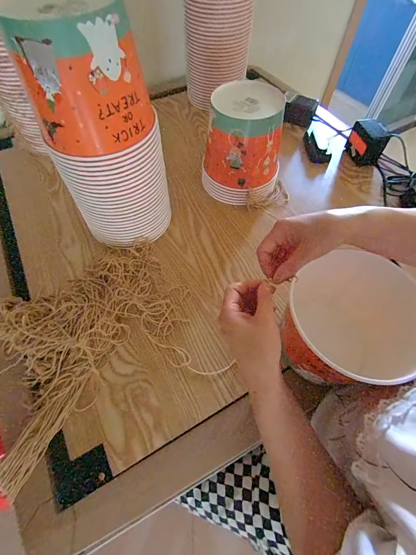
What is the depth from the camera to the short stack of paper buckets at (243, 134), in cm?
53.2
